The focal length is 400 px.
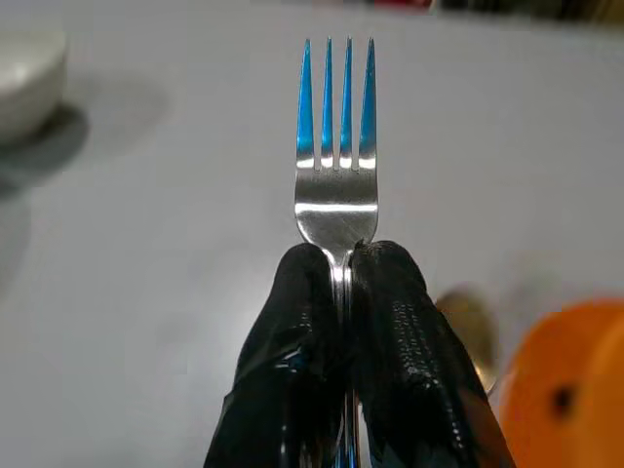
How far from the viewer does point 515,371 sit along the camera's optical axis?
17.2cm

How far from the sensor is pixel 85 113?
36.1 cm

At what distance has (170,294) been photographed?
22.9cm

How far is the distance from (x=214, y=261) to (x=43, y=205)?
0.141 m

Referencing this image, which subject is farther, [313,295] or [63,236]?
[63,236]

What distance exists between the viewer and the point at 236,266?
0.797 feet

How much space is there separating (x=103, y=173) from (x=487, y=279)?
0.929 ft

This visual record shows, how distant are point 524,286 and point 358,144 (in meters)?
0.164

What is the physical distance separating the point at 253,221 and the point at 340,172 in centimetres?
15.7

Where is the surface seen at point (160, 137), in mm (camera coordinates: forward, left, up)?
(336, 130, 80)

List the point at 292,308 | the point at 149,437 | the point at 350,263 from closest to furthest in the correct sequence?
the point at 292,308 < the point at 350,263 < the point at 149,437

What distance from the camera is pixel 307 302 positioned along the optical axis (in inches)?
2.83

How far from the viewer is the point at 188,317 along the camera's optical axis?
0.720ft

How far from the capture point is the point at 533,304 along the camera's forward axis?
0.727ft

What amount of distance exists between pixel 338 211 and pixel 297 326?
5.2 cm

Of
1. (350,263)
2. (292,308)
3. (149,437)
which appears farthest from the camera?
(149,437)

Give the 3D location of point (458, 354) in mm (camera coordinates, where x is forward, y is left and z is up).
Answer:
(63, -23, -19)

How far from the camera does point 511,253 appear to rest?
0.814 ft

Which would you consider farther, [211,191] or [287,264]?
[211,191]

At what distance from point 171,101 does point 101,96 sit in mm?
71

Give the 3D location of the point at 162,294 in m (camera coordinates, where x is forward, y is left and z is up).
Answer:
(0.229, 0.088, -0.036)

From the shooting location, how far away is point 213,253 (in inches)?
9.85
